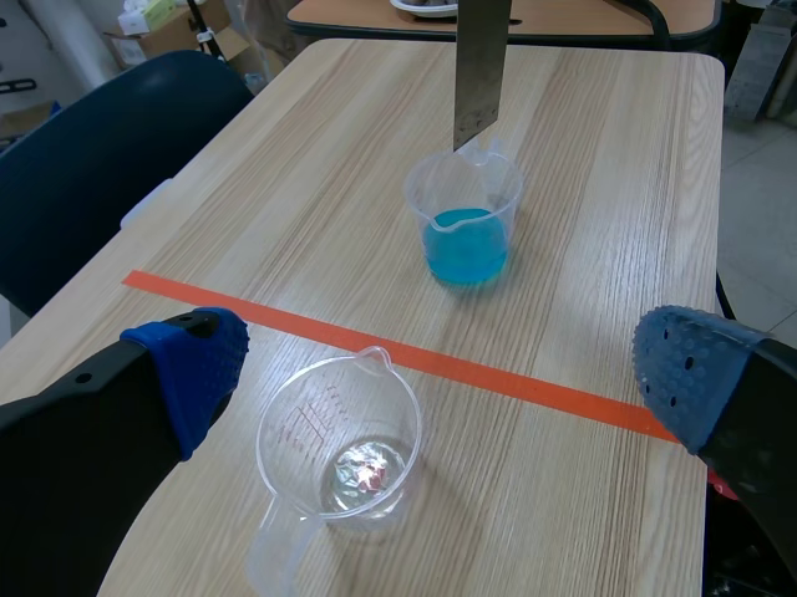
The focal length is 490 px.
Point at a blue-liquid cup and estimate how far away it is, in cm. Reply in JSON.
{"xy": [463, 193], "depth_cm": 45.2}
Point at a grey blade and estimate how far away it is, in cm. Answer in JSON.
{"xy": [475, 96], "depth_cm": 30.5}
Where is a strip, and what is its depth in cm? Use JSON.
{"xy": [570, 401], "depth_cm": 35.2}
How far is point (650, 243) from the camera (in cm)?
43.4
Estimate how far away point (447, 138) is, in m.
0.58
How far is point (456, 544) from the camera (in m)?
0.31
